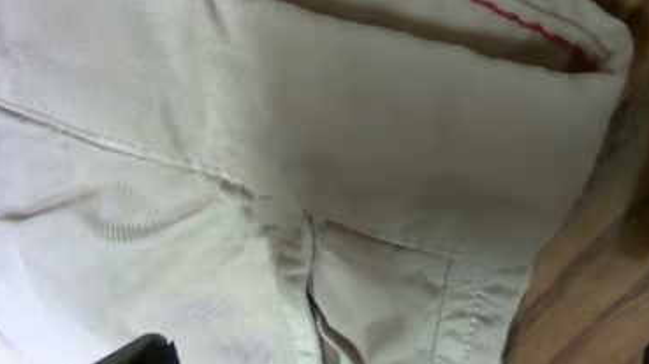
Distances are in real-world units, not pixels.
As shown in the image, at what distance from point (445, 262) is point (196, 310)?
0.246 feet

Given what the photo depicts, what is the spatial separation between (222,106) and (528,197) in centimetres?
5.7

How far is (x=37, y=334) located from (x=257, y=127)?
0.142 meters

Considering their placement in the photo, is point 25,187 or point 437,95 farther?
point 25,187

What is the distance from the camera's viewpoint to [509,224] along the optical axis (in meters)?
0.098

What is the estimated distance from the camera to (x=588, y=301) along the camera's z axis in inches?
4.34

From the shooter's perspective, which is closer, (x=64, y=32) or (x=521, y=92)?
(x=521, y=92)

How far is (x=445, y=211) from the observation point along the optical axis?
10.1 centimetres

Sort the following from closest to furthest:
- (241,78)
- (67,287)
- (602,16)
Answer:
1. (602,16)
2. (241,78)
3. (67,287)

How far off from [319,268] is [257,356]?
0.149 feet

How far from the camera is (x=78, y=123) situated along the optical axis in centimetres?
13.0

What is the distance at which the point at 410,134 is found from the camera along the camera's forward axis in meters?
0.095

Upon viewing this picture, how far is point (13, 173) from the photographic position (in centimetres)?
15.3

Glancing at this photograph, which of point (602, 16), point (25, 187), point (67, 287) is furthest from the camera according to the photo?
point (67, 287)

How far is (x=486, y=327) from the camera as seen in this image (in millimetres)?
117

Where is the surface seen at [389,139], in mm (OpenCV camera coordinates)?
(11, -7, 97)

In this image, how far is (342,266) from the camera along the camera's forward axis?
0.392ft

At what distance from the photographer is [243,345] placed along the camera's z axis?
15.6 cm

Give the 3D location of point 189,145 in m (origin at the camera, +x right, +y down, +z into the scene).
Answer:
(-0.026, -0.007, 0.118)

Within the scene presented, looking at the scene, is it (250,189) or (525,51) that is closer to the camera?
(525,51)

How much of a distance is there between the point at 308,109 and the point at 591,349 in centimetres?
8.0

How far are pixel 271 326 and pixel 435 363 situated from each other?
0.042 meters

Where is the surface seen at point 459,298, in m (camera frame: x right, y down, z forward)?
(0.027, 0.023, 0.113)
